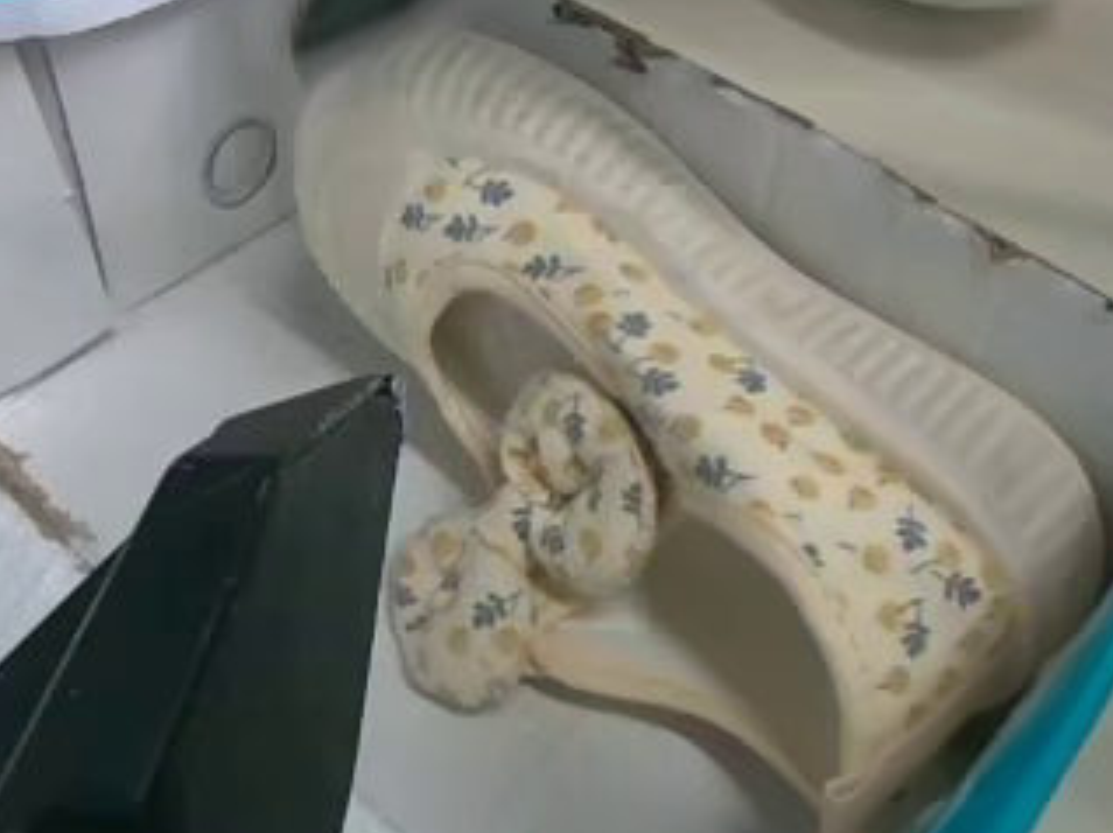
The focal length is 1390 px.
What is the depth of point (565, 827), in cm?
23.5
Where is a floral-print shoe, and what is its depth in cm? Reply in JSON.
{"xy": [768, 526], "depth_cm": 21.2}
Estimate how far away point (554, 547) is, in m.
0.24
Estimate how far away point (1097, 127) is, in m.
0.39
